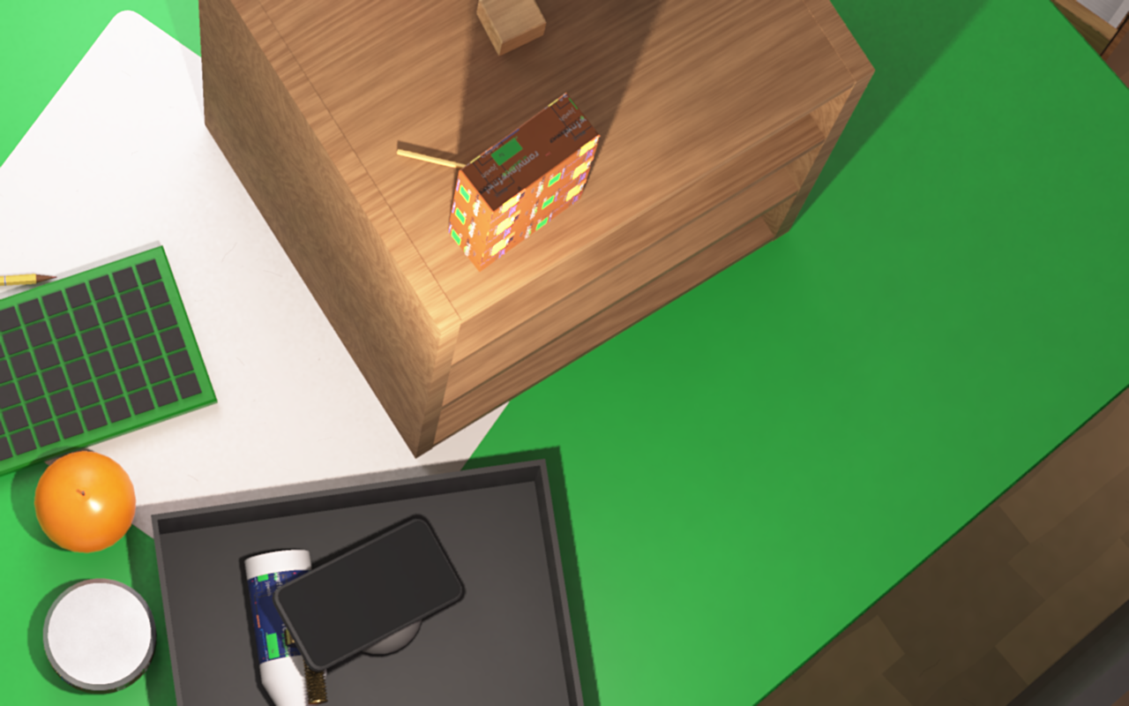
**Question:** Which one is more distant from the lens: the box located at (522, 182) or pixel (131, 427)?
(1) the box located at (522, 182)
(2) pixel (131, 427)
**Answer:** (2) pixel (131, 427)

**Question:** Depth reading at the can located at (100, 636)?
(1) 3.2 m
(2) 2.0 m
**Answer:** (1) 3.2 m

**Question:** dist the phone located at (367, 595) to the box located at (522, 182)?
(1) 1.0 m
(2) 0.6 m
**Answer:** (2) 0.6 m

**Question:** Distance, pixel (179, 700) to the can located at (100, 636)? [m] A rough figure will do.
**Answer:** 0.1 m

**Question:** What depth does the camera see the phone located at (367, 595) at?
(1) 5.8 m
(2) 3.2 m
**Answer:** (2) 3.2 m

